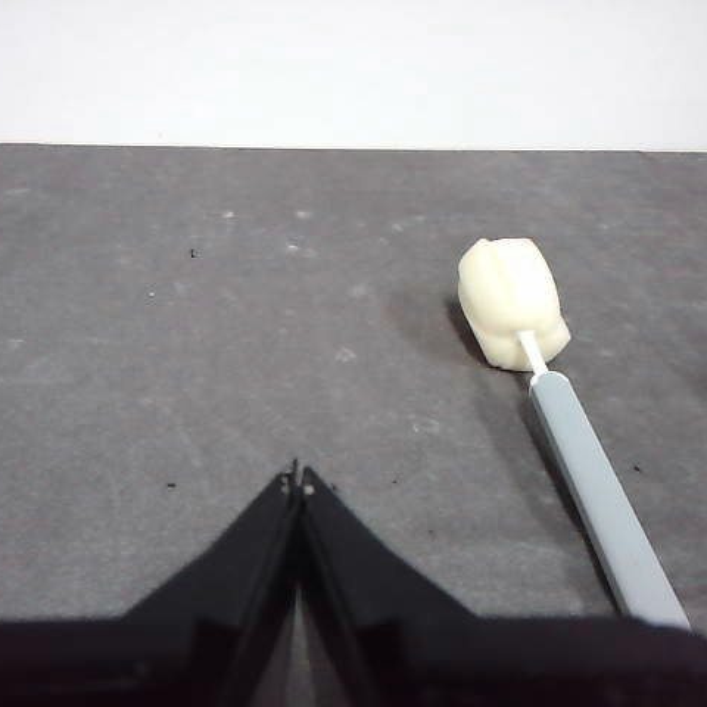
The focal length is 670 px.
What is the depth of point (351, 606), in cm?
8.1
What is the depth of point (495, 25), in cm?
68.3
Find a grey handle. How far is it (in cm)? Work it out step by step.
Position in the image: (641, 585)
Edges: (581, 516), (625, 495)
Span in the image = √((625 − 581)² + (516 − 495)²) = 49 px
Real span ≈ 1.9 cm
Distance = focal length × real span ÷ span in the image = 670 × 1.9 ÷ 49 = 26.0 cm
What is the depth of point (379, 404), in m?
0.35
